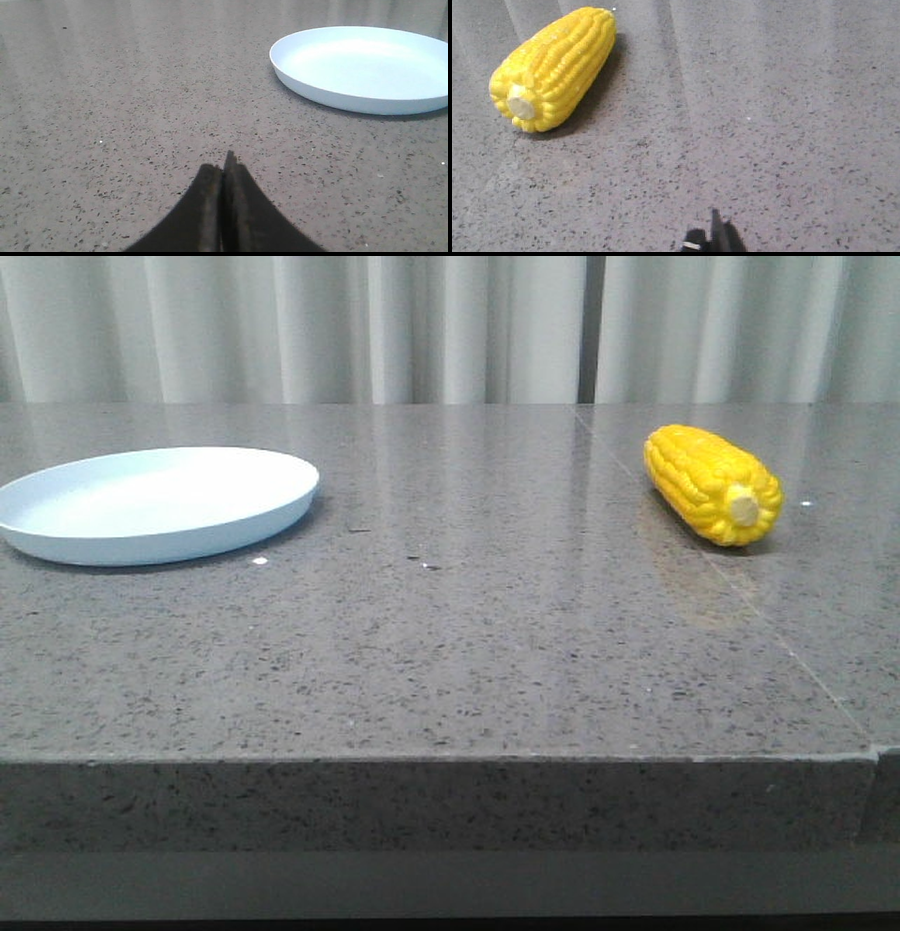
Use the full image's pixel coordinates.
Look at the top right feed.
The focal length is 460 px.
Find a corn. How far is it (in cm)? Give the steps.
Pixel: (553, 69)
Edges: (532, 37), (586, 91)
Apparent size = sqrt((586 - 532)^2 + (91 - 37)^2) = 76 px
Actual size: about 5.0 cm
Depth = focal length * actual size / apparent size = 460 * 5.0 / 76 = 30.3 cm
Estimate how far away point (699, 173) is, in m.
0.243
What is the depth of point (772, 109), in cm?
29.0
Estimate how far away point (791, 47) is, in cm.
37.1
